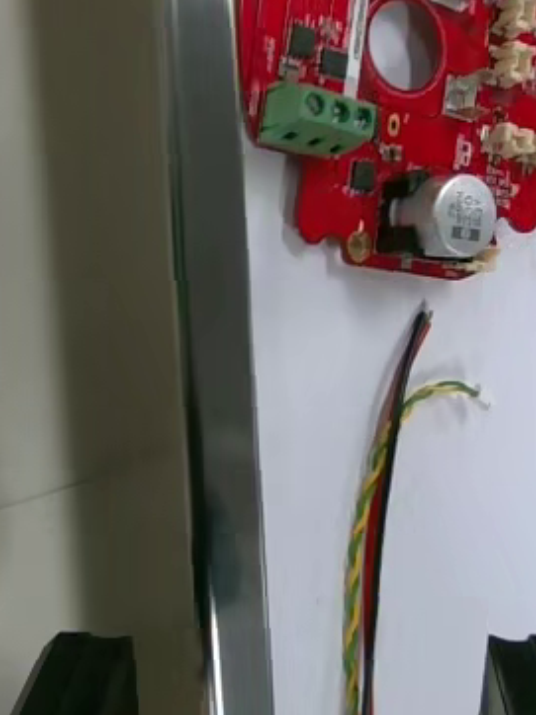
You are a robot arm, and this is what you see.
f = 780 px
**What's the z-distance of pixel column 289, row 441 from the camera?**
6.2in

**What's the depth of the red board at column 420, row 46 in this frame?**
6.5in

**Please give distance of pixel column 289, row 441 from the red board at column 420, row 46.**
3.6in

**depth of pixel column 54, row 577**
5.2in

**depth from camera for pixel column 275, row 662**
6.5in

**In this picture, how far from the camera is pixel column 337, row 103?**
5.6in

